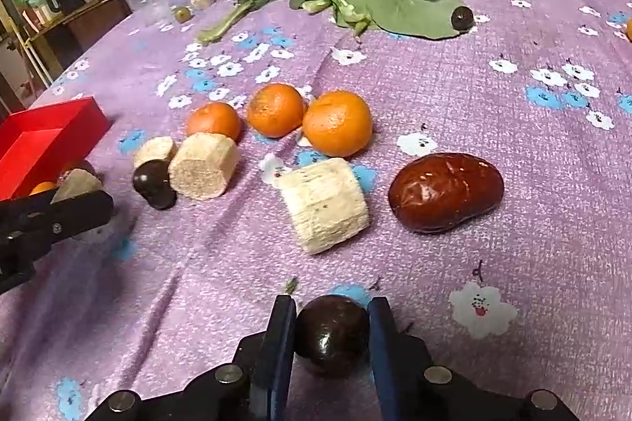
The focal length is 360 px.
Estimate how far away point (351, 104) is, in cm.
17.1
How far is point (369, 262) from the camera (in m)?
0.148
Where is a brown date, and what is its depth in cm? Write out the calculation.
Location: (437, 192)
Endpoints: (429, 154), (460, 223)
Span in pixels = sqrt((460 - 429)**2 + (223 - 154)**2) = 76 px
Real span ~ 3.1 cm
Depth = focal length * real span / span in pixels = 360 * 3.1 / 76 = 14.7 cm
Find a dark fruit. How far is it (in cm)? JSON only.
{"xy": [331, 327], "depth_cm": 10.8}
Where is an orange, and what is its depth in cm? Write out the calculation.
Location: (337, 121)
Endpoints: (303, 124), (371, 124)
Span in pixels = 371 - 303 = 68 px
Real span ~ 3.4 cm
Depth = focal length * real span / span in pixels = 360 * 3.4 / 68 = 18.0 cm
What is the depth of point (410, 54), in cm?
24.2
